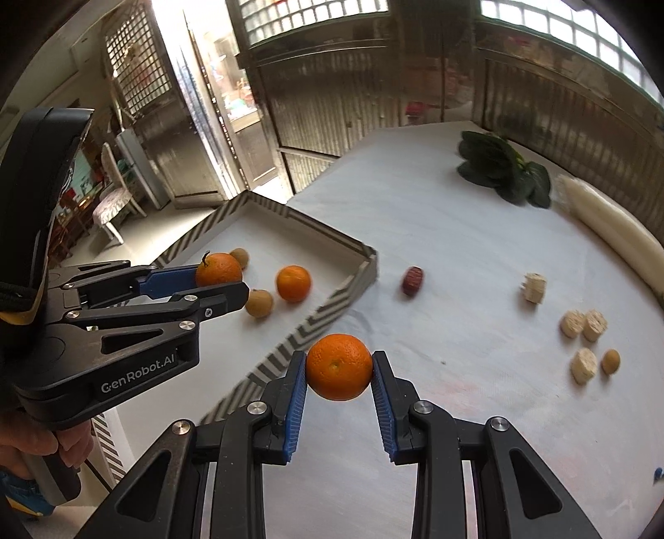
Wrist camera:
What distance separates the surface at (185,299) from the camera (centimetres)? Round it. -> 11 cm or so.
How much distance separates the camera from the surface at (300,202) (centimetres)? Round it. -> Approximately 34 cm.
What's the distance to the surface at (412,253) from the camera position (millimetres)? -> 256 mm, roughly.
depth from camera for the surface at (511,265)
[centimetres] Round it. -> It's 23 cm away.
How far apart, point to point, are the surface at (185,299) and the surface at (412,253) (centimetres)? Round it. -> 22 cm
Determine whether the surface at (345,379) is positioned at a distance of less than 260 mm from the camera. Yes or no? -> yes
